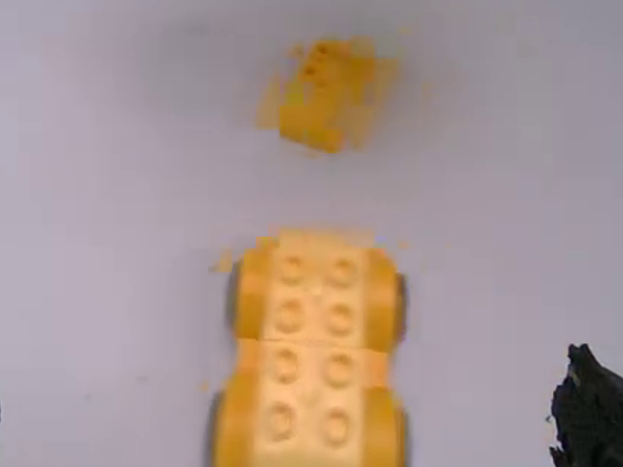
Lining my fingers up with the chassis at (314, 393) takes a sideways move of 1.3 centimeters to the right.
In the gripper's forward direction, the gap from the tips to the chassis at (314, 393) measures 5.5 centimeters.
